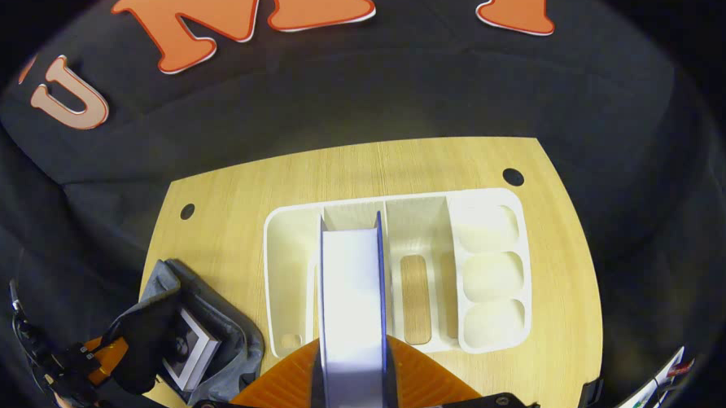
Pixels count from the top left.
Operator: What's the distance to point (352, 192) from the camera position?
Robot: Close to 58.1 centimetres.
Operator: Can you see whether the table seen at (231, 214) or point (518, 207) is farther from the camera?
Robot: I think the table seen at (231, 214).
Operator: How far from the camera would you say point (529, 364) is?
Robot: Roughly 31.8 centimetres from the viewpoint.
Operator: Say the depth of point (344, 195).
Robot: That's 58.0 centimetres.
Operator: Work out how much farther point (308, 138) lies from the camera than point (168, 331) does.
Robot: Point (308, 138) is farther by 26.5 centimetres.
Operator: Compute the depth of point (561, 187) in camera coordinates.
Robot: That's 51.1 centimetres.
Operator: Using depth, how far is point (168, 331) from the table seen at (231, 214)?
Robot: Roughly 35.9 centimetres in a straight line.
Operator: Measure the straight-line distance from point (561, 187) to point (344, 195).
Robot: Around 54.0 centimetres.
